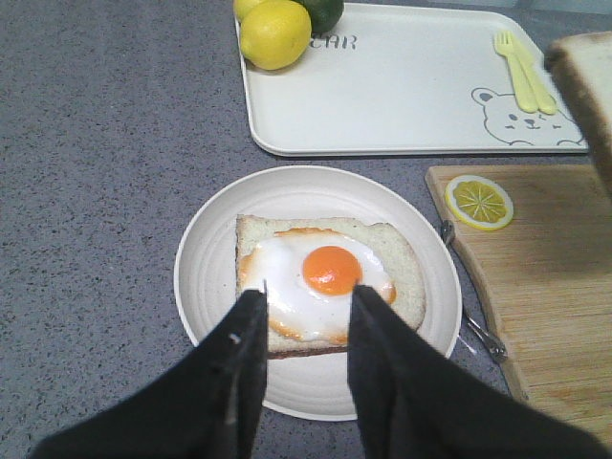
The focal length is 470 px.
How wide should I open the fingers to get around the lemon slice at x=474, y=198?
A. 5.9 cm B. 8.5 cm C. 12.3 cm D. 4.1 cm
A
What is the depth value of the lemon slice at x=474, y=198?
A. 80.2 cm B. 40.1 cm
B
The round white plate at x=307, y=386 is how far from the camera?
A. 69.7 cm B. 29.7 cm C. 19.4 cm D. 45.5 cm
B
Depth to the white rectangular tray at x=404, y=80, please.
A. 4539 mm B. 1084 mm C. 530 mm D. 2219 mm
C
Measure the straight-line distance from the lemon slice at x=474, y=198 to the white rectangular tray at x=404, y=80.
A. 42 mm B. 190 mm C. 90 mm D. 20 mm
B
